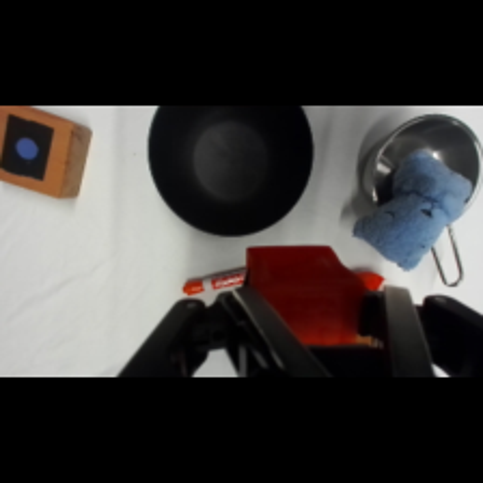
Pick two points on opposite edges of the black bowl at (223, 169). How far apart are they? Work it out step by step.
Real span ≈ 17.2 cm
Edges: (152, 171), (309, 171)
Span in the image = 309 - 152 = 157 px
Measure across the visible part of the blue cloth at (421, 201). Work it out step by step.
Real span ≈ 11.8 cm
Edges: (383, 253), (446, 169)
Span in the image = sqrt((446 - 383)^2 + (253 - 169)^2) = 105 px
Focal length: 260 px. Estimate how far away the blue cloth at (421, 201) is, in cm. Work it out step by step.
Depth = focal length * real span / span in the image = 260 * 11.8 / 105 = 29.2 cm
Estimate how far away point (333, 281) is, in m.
0.127
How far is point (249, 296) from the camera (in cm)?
10.3
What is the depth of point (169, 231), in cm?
35.1
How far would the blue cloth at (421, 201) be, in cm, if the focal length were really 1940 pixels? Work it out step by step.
Depth = focal length * real span / span in the image = 1940 * 11.8 / 105 = 218.0 cm
